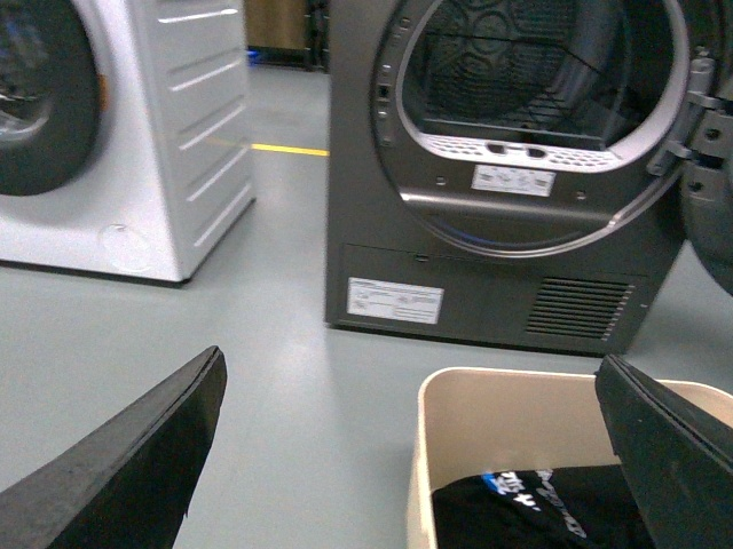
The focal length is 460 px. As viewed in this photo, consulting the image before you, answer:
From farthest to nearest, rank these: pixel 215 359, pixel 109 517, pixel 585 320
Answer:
pixel 585 320, pixel 215 359, pixel 109 517

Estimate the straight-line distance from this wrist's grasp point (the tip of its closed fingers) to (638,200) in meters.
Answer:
0.798

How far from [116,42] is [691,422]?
97.6cm

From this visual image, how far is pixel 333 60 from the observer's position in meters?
0.680

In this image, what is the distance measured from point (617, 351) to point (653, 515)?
3.088 ft

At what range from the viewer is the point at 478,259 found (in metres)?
0.821

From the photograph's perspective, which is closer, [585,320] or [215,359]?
[215,359]

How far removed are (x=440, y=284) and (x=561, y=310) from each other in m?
0.238

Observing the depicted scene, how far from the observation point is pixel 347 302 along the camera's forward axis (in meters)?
0.915

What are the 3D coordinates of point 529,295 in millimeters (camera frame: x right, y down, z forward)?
(307, 27, 856)

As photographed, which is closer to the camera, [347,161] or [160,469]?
[160,469]

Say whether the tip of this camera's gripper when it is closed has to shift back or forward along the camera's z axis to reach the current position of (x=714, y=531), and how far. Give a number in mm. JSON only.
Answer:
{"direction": "back", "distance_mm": 31}

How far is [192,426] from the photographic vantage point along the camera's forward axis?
8.4 centimetres

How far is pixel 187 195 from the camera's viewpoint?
0.997 metres

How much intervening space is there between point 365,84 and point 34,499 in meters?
0.719

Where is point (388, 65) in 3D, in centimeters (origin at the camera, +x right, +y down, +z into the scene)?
(3.5, -32.5, 68.5)

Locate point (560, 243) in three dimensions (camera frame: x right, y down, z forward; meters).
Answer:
(0.341, -0.067, 0.798)

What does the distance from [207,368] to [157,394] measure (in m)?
0.012

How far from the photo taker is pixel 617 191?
2.472ft

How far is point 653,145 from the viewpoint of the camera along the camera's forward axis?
0.707m

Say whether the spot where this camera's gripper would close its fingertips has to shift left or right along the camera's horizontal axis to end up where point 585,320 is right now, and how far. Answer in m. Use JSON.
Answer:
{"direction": "right", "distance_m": 0.412}

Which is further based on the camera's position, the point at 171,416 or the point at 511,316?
the point at 511,316

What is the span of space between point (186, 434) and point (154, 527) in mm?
15

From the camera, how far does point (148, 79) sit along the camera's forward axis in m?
0.828

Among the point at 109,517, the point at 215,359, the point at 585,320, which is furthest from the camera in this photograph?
the point at 585,320

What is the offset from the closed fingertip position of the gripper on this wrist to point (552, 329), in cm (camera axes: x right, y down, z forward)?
(35.7, 7.8, 79.3)

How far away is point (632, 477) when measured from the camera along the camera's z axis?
0.088m
